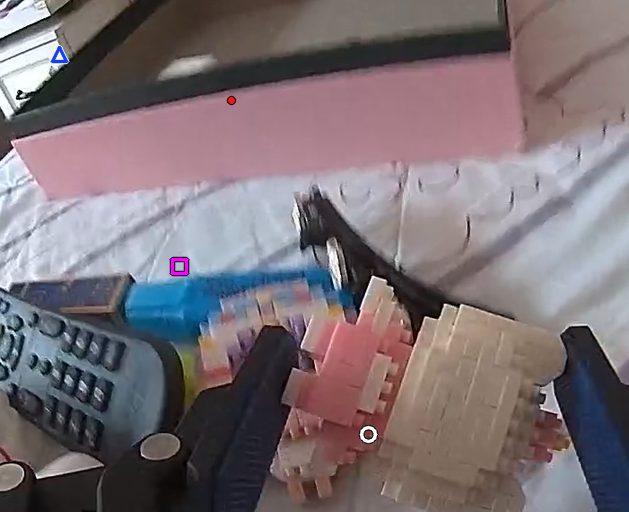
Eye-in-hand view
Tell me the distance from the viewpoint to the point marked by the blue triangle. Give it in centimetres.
99.4
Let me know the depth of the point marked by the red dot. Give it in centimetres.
23.7
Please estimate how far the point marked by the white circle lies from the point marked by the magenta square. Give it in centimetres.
15.6
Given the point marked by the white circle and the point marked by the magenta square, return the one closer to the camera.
point marked by the white circle
